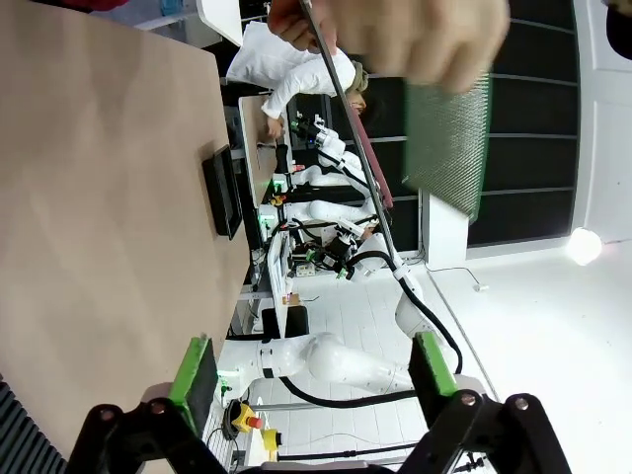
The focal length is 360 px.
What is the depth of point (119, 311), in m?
0.343
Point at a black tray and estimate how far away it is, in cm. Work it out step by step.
Pixel: (218, 170)
Endpoints: (215, 154), (231, 239)
Apparent span = √((231 − 215)² + (239 − 154)²) = 86 px
Actual span ≈ 18.3 cm
Distance = focal length × actual span / apparent span = 360 × 18.3 / 86 = 76.6 cm
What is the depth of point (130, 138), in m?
0.395
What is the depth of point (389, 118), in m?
4.571
